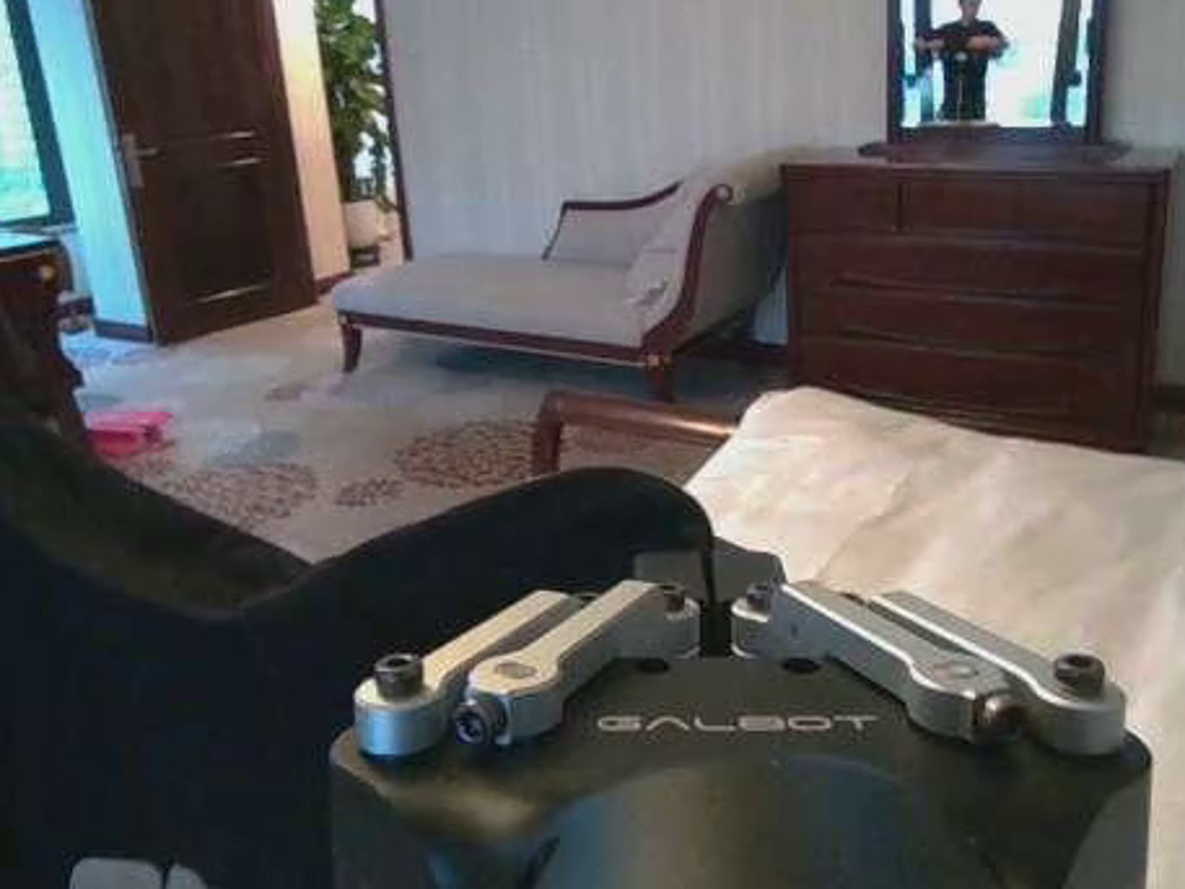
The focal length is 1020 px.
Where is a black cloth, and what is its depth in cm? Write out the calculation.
Pixel: (960, 63)
Opposite edges: (963, 22), (963, 117)
Apparent size = 117 - 22 = 95 px
Actual size ~ 31.4 cm
Depth = focal length * actual size / apparent size = 1020 * 31.4 / 95 = 337.1 cm
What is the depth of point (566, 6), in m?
4.110
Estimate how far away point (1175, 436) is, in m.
3.174
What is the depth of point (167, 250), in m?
4.790
